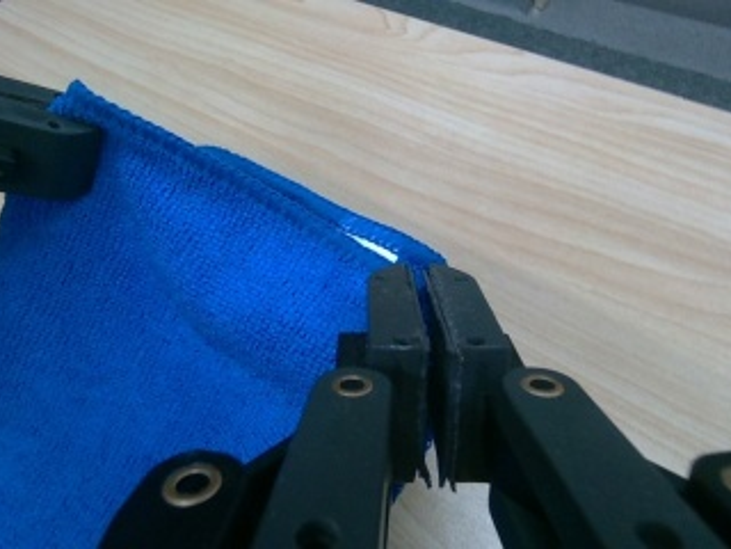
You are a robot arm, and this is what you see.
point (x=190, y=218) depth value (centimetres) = 13.4
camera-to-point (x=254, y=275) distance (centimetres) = 13.1
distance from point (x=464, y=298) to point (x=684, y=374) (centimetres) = 13.7
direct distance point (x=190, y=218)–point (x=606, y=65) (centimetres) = 125.9
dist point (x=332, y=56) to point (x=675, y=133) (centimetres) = 19.3
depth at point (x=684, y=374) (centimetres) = 17.7
